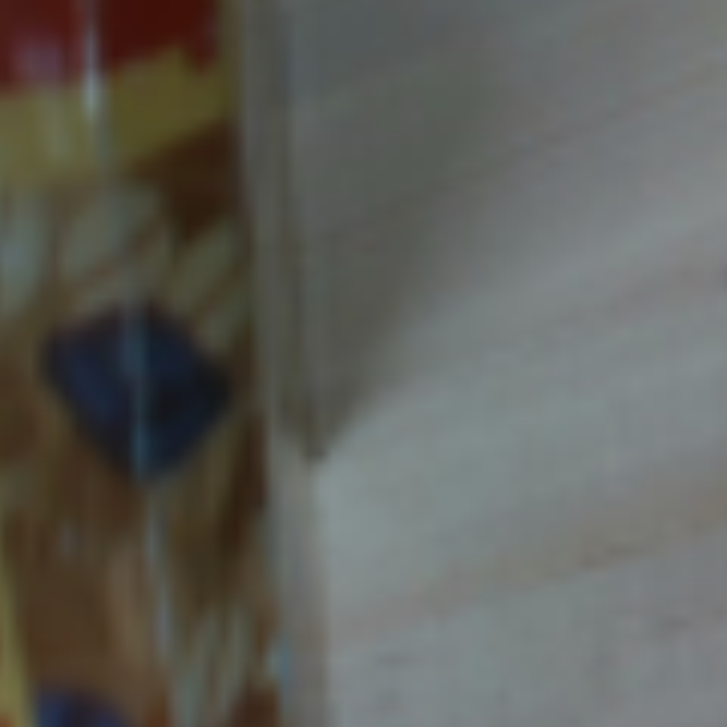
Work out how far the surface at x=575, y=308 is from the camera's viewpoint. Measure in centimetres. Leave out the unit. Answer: 23.1
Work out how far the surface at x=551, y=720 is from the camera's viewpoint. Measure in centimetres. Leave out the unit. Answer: 26.3
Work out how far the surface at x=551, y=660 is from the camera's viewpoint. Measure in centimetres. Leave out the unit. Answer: 25.8
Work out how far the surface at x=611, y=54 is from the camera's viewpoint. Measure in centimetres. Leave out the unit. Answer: 21.5
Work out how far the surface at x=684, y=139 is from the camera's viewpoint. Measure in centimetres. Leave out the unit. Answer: 22.1
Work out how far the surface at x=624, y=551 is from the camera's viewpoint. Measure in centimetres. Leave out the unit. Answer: 25.0
